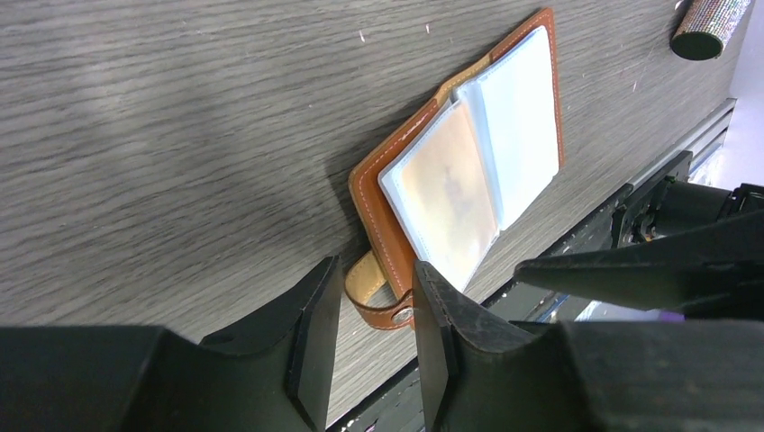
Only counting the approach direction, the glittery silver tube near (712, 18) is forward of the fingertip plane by 25.0 centimeters.
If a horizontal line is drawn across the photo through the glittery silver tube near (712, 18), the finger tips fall below it.
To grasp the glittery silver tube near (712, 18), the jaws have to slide right.
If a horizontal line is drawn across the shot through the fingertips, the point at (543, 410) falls below it.
